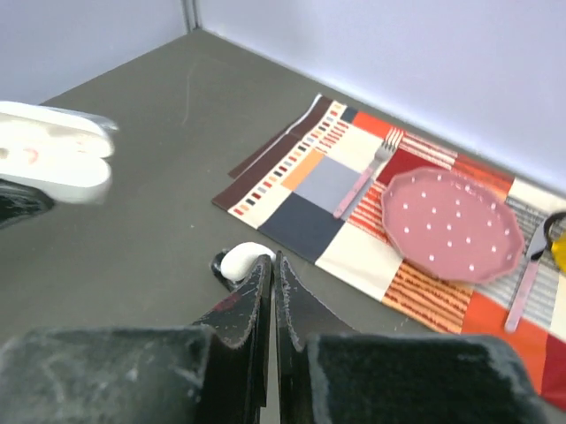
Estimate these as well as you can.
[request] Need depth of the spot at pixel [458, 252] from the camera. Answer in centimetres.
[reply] 46.1 cm.
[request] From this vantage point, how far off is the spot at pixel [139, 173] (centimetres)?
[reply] 52.8 cm.
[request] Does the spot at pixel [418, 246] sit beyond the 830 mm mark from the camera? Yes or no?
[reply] No.
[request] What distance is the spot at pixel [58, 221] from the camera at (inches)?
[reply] 18.4 in.
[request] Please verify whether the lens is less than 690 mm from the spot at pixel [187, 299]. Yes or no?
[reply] Yes.
